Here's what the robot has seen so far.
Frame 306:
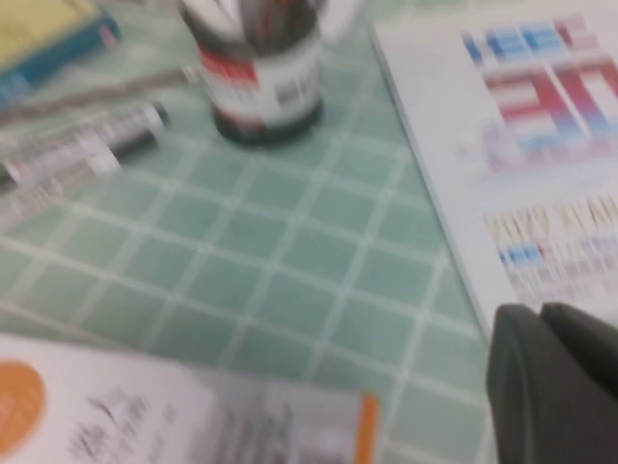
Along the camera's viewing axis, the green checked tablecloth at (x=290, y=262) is 359 mm out.
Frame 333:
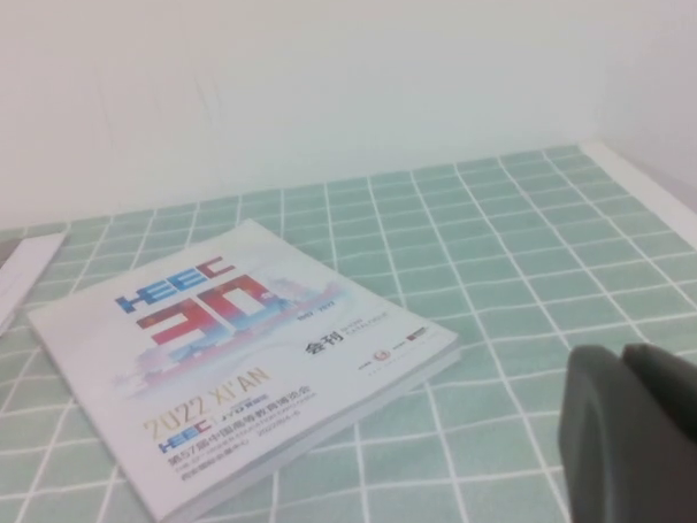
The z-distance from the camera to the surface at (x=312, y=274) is 552 mm.
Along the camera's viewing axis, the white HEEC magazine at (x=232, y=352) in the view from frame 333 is 470 mm out.
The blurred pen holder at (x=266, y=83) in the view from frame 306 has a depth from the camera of 368 mm.
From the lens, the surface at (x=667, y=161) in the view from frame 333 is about 776 mm away.
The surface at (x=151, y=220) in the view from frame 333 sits 732 mm from the camera.
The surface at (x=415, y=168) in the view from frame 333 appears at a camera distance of 761 mm.
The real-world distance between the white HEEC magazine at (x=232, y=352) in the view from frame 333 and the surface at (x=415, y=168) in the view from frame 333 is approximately 367 mm.
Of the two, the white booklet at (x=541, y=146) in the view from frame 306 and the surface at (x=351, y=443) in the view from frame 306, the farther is the white booklet at (x=541, y=146) in the view from frame 306.
